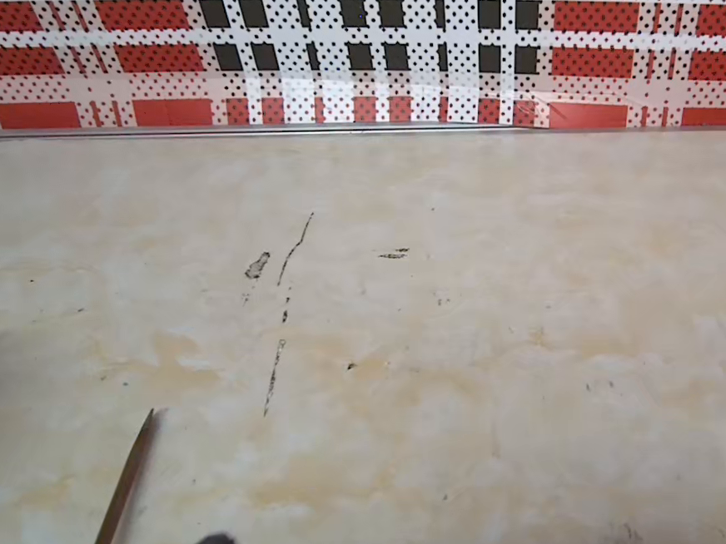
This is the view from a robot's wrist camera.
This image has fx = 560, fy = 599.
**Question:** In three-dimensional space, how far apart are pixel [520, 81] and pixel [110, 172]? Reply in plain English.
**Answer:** Pixel [520, 81] and pixel [110, 172] are 0.321 metres apart.

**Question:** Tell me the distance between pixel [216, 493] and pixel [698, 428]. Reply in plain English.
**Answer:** Pixel [698, 428] lies at a distance from pixel [216, 493] of about 0.196 metres.

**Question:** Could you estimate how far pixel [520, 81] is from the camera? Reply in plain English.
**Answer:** From the viewpoint of this photo, pixel [520, 81] is 0.431 metres away.

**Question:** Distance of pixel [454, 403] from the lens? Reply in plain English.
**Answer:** Measured from the camera, pixel [454, 403] is 0.248 metres away.

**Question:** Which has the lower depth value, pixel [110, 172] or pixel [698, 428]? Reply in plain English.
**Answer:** Comparing pixel [110, 172] and pixel [698, 428], the smaller distance from the camera belongs to pixel [698, 428].

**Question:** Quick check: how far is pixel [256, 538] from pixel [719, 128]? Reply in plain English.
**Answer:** Taking depth into account, pixel [256, 538] and pixel [719, 128] are 0.420 metres apart.

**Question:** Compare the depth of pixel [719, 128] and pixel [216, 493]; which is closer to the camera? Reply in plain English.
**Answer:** Depth-wise, of pixel [719, 128] and pixel [216, 493], the nearer is pixel [216, 493].

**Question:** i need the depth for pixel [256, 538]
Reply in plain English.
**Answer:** In this image, the depth of pixel [256, 538] is roughly 0.224 metres.

